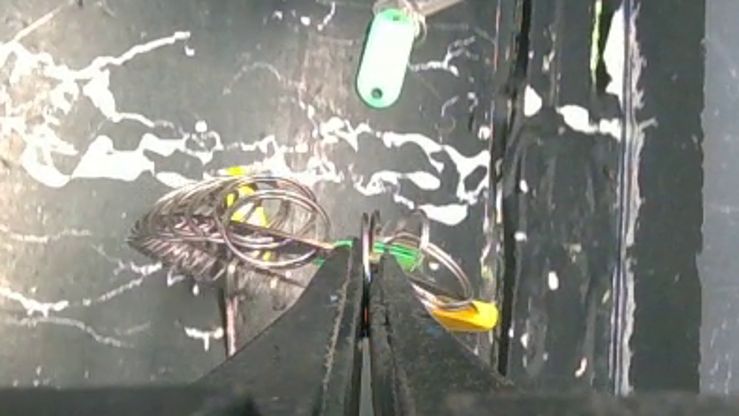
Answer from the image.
Question: Identify the green tag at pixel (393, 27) and give its position relative to the camera as x, y, z in centimeters, using the axes x right, y down, z forward.
Answer: (1.2, -7.1, 36.3)

